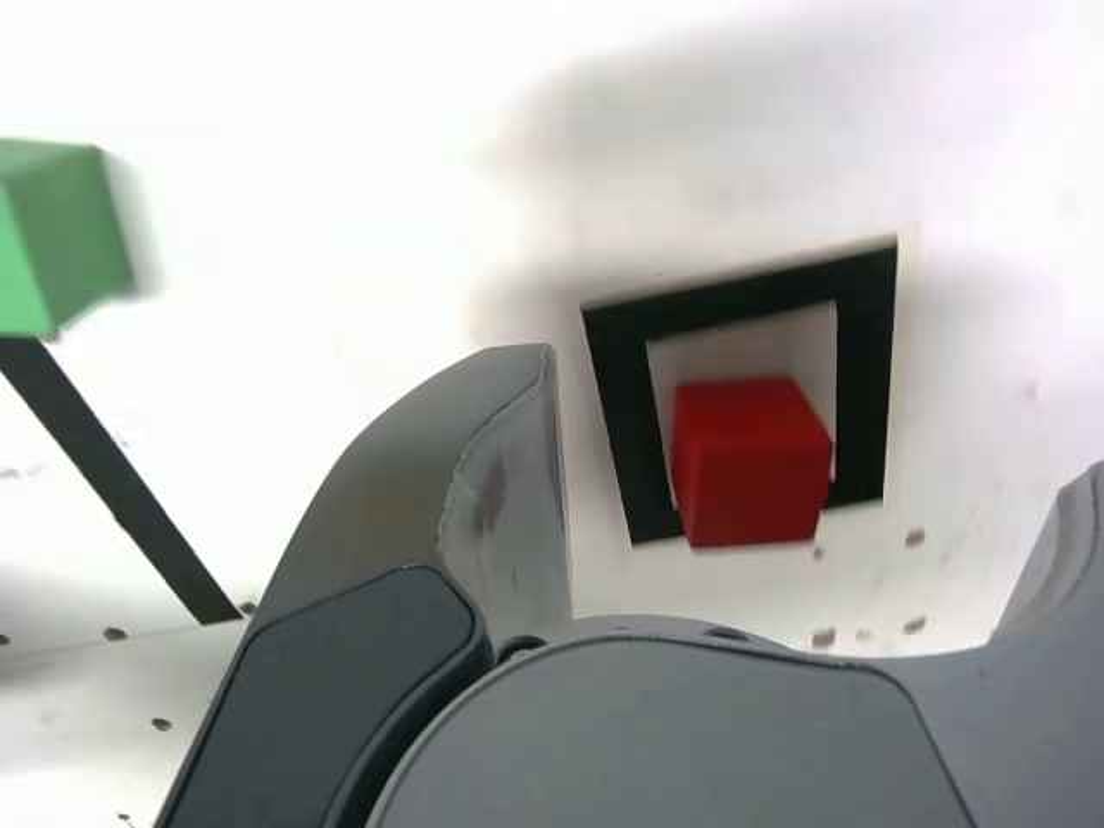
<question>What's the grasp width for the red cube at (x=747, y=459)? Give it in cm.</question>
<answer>About 5.3 cm</answer>
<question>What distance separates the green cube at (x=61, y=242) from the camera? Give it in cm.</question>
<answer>About 16.9 cm</answer>
